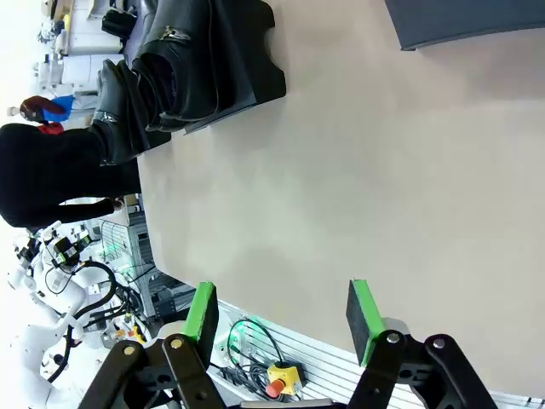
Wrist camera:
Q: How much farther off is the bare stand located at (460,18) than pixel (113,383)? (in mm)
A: Estimated 111 millimetres.
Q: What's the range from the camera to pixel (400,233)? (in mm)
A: It's 342 millimetres away.
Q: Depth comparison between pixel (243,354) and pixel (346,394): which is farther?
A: Pixel (243,354) is the farther one.
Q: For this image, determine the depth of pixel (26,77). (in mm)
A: Around 2938 millimetres.
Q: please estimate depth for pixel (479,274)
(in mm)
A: Depth: 273 millimetres.
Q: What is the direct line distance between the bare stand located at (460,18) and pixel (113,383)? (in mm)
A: 316 millimetres
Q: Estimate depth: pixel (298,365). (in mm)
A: I'd say 736 millimetres.
